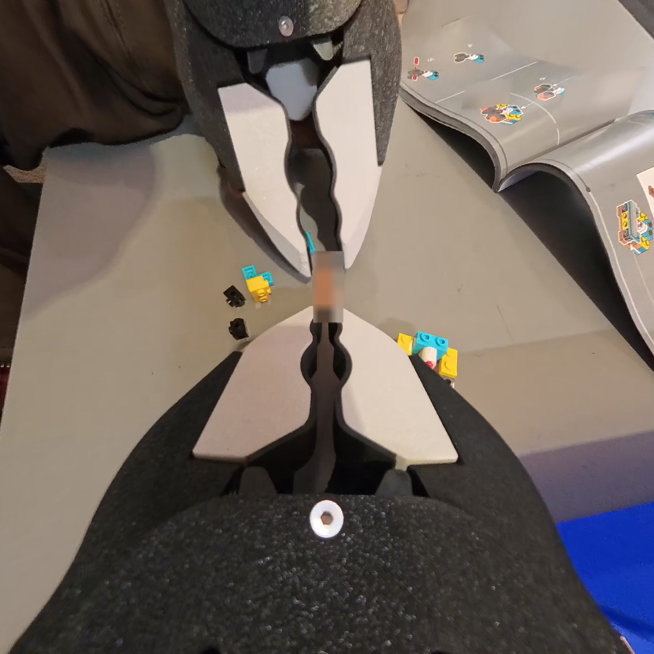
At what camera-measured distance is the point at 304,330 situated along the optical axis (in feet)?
0.356

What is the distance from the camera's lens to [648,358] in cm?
16.8

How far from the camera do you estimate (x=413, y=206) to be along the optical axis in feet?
0.661

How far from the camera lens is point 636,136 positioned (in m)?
0.182

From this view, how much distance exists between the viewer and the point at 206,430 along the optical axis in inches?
2.72

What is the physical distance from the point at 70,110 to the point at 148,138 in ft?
0.149

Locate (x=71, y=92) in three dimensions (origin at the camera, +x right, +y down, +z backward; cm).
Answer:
(-17.3, -15.9, -18.6)

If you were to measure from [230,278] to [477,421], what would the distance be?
157 mm

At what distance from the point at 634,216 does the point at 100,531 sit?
278 mm

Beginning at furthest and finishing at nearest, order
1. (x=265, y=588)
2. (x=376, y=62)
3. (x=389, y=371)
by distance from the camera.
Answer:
1. (x=376, y=62)
2. (x=389, y=371)
3. (x=265, y=588)

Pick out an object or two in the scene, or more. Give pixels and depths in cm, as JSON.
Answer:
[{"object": "open instruction booklet", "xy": [530, 117], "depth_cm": 20.2}]

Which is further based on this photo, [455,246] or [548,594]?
[455,246]

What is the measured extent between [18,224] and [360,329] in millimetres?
297

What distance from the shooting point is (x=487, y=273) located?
7.27 inches

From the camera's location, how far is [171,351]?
0.528 ft

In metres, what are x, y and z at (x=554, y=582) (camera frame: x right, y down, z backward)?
(0.038, 0.043, -0.047)

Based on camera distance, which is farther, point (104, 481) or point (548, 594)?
point (104, 481)

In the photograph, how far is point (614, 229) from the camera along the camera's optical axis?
163mm
